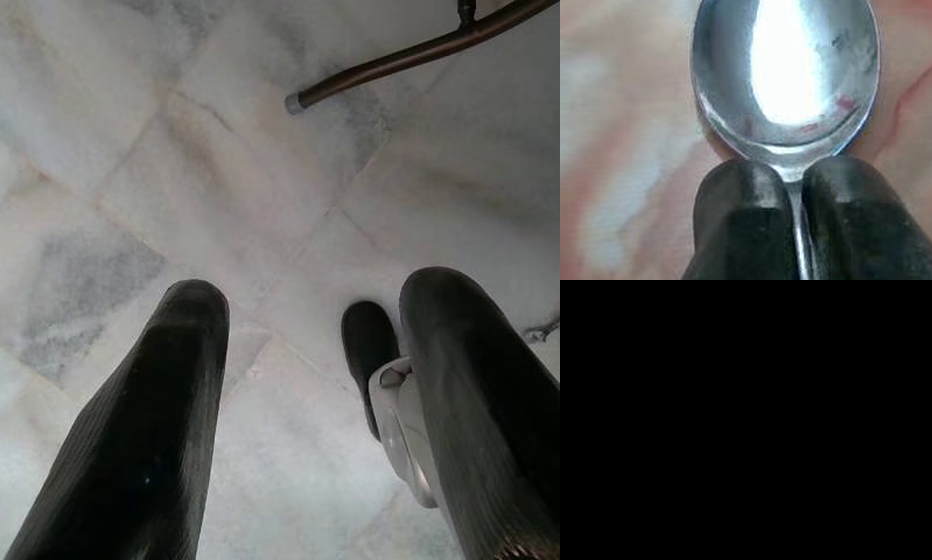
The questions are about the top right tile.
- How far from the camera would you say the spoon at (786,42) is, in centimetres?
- ~12.9 centimetres.
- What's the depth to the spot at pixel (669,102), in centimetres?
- ~12.9 centimetres.
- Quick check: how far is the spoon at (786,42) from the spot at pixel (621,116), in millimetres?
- ~42 millimetres.
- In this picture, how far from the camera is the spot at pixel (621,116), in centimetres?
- ~12.8 centimetres.
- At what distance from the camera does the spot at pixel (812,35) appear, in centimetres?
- ~13.0 centimetres.
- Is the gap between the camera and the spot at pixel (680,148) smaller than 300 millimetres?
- Yes.
